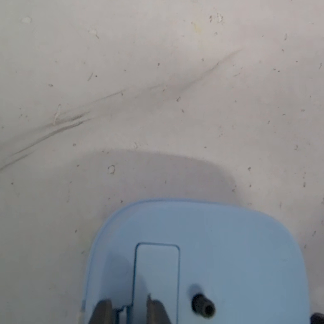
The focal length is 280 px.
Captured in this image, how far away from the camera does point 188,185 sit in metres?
0.153

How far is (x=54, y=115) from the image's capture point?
0.134 m

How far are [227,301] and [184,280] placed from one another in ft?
0.062

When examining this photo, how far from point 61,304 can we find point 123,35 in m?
0.131

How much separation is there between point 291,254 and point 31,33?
0.154m

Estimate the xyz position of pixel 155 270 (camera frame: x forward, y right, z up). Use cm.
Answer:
(10.2, -0.3, -3.6)

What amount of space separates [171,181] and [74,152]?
0.169 feet

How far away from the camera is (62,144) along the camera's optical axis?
0.133 metres

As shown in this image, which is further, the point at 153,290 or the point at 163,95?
the point at 163,95

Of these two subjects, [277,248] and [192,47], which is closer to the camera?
[277,248]

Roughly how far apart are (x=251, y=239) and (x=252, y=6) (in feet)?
0.465

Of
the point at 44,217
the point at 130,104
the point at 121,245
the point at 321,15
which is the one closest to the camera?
the point at 121,245

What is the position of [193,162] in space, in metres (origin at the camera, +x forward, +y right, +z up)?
(0.156, 0.016, 0.000)

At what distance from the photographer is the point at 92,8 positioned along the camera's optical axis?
5.84 inches

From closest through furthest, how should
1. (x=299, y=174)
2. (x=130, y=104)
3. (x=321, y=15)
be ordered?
(x=130, y=104)
(x=299, y=174)
(x=321, y=15)

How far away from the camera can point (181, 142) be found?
0.155 metres

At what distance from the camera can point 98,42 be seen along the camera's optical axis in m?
0.147

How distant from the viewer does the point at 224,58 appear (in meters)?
0.172

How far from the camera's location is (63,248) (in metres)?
0.127

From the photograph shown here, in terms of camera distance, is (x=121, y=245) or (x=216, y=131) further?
(x=216, y=131)

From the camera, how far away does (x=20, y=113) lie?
12.8cm

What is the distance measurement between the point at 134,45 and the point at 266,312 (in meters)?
0.133

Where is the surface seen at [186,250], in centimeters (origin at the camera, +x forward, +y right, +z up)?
(10.7, 0.8, -3.1)
